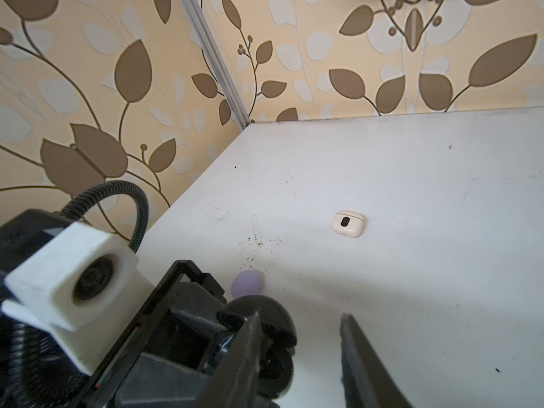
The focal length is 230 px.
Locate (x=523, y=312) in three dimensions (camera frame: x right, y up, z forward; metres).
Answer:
(0.285, -0.116, 0.229)

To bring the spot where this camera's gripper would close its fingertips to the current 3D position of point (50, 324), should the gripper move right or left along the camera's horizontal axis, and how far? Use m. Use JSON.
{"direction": "left", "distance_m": 0.100}

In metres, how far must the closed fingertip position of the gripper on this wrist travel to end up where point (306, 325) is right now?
0.253

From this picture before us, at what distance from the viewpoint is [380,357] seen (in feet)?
0.854

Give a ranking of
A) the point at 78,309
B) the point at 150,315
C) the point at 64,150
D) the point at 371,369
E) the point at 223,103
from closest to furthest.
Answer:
the point at 371,369 → the point at 78,309 → the point at 150,315 → the point at 64,150 → the point at 223,103

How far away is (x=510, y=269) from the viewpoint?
25.8 centimetres

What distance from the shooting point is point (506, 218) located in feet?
0.976

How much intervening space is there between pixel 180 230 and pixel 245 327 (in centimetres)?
53.6

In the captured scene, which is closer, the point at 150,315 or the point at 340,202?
the point at 150,315

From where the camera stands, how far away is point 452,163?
0.400m

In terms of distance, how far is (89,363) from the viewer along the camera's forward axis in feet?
0.459

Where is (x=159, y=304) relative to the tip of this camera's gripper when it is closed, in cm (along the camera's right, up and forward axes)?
(-8.5, -1.5, 7.1)

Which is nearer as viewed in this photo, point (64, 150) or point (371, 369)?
point (371, 369)

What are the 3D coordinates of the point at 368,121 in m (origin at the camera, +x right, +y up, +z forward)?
(0.270, 0.213, 0.600)

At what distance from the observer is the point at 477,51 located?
426 millimetres

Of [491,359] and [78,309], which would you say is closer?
[78,309]

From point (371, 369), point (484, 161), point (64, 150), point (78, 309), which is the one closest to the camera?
point (371, 369)

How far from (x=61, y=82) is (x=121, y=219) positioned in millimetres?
305

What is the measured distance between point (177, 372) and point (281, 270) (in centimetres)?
27.4

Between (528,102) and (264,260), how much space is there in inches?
25.54

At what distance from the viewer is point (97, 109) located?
58.1 cm

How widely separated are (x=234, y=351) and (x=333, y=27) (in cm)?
67.6

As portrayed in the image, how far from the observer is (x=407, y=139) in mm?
491

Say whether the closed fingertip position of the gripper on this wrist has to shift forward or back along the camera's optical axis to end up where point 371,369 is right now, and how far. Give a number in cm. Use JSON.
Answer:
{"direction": "back", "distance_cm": 3.2}

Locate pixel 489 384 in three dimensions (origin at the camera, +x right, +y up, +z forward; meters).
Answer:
(0.219, -0.171, 0.209)

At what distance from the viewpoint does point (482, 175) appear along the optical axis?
0.356 meters

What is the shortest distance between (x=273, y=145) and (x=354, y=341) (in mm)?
661
